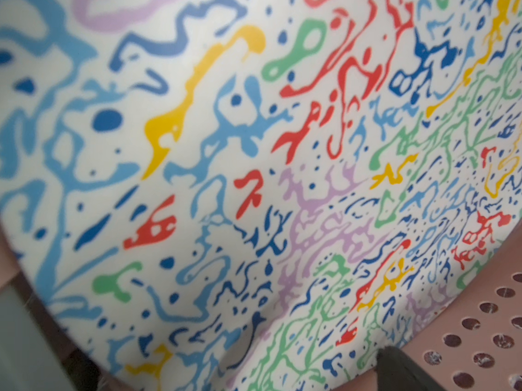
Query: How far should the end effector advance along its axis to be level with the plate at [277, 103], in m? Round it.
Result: 0.02 m.
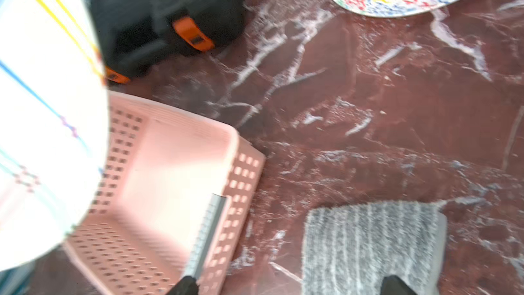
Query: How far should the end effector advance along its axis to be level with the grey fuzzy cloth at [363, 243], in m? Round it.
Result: 0.08 m.
